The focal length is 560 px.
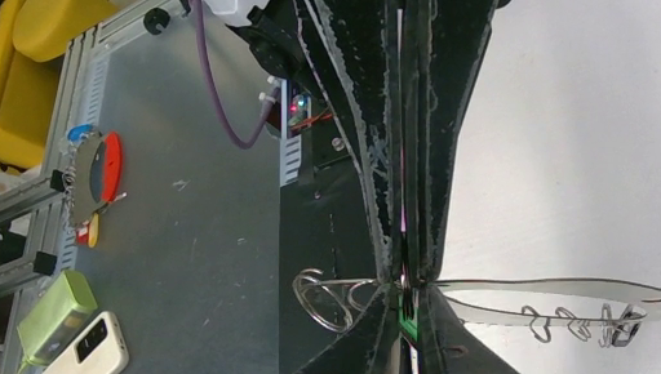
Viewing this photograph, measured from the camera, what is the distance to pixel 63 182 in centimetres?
84.8

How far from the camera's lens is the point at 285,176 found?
61.0cm

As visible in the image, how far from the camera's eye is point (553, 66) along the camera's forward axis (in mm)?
474

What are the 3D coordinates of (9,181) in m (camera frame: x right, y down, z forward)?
(-1.305, -0.016, 2.508)

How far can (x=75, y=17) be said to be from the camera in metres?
2.342

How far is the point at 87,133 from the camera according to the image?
87.6 cm

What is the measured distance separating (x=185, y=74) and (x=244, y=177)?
23.1 cm

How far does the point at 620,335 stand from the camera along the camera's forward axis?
0.356 m

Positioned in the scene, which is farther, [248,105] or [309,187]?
[248,105]

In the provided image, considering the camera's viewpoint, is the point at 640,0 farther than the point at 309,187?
No

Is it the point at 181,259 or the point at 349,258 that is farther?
the point at 181,259

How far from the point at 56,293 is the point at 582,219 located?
0.616 meters

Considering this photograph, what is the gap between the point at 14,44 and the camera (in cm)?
241.8

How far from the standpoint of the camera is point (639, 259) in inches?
14.49

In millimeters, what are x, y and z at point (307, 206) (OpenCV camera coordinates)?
(-21, 21, 572)

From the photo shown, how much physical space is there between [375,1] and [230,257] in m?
0.526

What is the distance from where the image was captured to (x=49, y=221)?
84.8cm

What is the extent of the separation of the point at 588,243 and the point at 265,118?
393mm

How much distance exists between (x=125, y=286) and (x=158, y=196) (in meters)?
0.115

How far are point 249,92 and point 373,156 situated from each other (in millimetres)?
604

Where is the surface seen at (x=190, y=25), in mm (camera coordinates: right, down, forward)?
(-194, -229, 847)

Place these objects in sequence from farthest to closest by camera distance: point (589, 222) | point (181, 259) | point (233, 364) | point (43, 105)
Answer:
1. point (43, 105)
2. point (181, 259)
3. point (233, 364)
4. point (589, 222)

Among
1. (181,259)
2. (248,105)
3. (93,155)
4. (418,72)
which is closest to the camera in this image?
(418,72)
